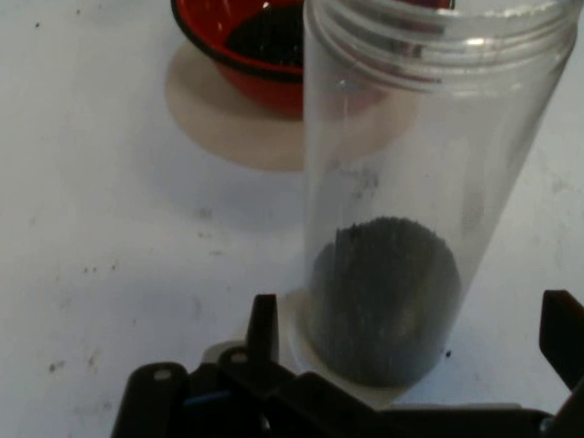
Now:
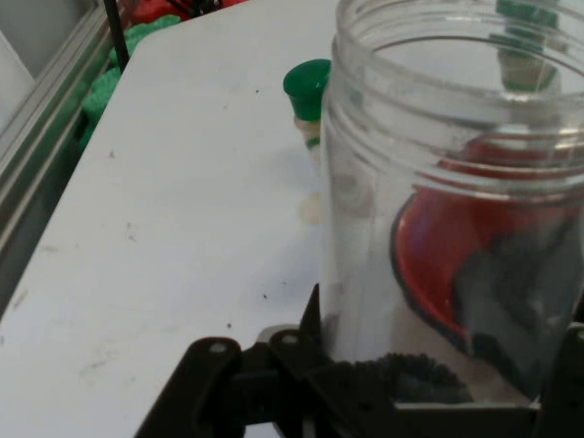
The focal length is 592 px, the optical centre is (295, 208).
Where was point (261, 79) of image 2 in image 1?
out of view
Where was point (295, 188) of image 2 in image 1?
out of view
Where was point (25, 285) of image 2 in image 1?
out of view
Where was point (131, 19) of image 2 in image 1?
out of view
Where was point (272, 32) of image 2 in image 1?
out of view
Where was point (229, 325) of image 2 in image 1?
[36, 25]
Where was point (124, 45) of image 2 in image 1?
out of view
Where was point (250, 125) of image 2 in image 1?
out of view
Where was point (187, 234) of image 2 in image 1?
out of view
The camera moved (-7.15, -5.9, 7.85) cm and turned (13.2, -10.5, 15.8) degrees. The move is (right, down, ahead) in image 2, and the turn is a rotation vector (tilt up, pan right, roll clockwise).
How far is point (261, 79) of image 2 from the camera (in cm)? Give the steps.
Same point in image 1: out of view, so can't triangulate
Estimated depth ~ 62.8 cm
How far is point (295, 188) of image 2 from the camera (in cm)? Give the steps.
Same point in image 1: out of view, so can't triangulate
Estimated depth ~ 46.3 cm
